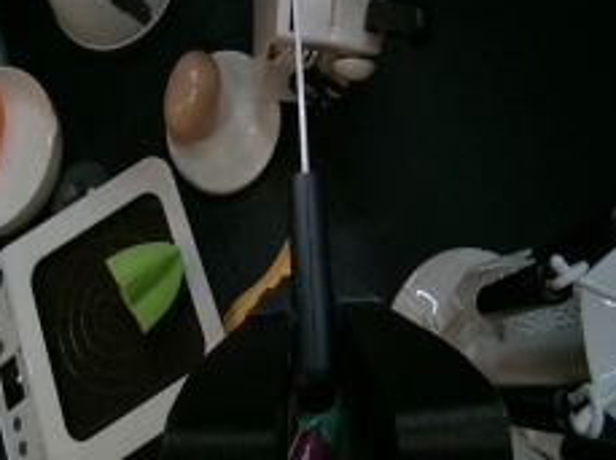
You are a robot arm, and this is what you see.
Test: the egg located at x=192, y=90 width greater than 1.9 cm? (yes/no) yes
